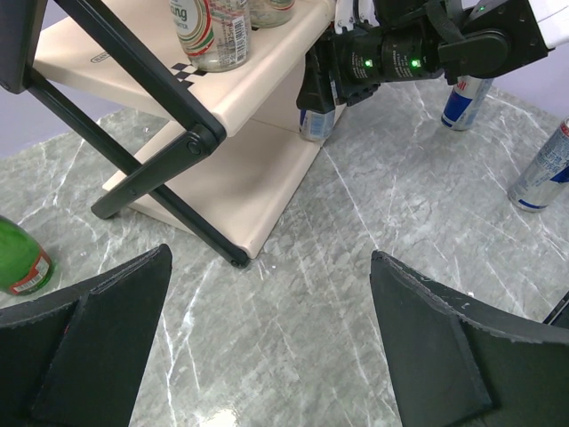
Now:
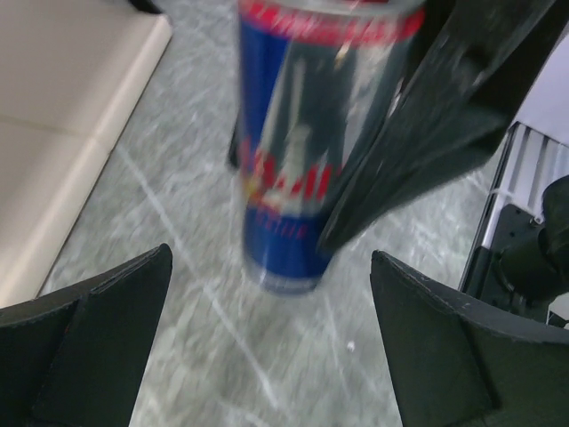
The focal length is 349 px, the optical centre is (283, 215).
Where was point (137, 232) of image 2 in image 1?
[330, 197]
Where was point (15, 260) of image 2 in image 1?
[270, 195]
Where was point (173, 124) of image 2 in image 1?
[358, 137]
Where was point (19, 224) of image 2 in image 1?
[272, 178]
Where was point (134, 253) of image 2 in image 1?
[328, 208]
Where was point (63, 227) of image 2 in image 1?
[292, 185]
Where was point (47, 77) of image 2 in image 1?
[287, 102]
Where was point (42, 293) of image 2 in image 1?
[277, 218]
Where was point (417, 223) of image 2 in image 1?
[544, 227]
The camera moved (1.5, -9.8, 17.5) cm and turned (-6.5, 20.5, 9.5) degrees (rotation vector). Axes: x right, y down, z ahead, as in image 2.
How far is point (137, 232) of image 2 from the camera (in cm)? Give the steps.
Match in image 1: (330, 197)
Lens distortion: small
Without the rotation = (330, 197) rotated by (6.5, -20.5, -9.5) degrees = (197, 159)
Disparity in y = 159 - 232 = -73 px
Pixels from centre = 159 - 215 = -56 px
Depth = (focal length * move down - pixels from centre * move ahead) / disparity = (349 * (-9.8) - (-56) * 17.5) / (-73) = (-3420.2 - (-980)) / (-73) = -2440.2 / (-73) = 33.4 cm
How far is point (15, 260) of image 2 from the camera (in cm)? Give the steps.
Match in image 1: (270, 195)
Lens distortion: small
Without the rotation = (270, 195) rotated by (6.5, -20.5, -9.5) degrees = (130, 165)
Disparity in x = 130 - 15 = 115 px
Pixels from centre = 130 - 283 = -153 px
Depth = (focal length * move right - pixels from centre * move ahead) / disparity = (349 * 1.5 - (-153) * 17.5) / 115 = (523.5 - (-2677.5)) / 115 = 3201 / 115 = 27.8 cm
